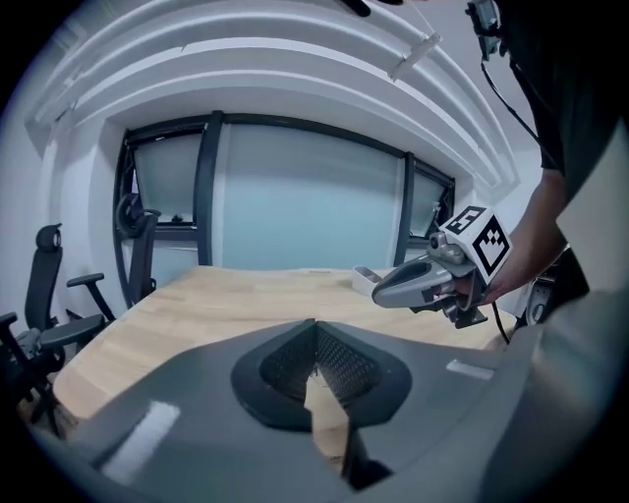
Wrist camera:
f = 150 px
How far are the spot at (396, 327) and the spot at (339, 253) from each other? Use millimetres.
948 millimetres
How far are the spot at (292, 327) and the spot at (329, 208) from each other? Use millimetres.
1173 millimetres
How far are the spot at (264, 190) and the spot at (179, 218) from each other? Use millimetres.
784 millimetres
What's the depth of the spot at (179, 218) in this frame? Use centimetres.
97.8 centimetres
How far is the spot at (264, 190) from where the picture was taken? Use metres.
1.038 metres
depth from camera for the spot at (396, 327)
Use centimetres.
37.1 centimetres
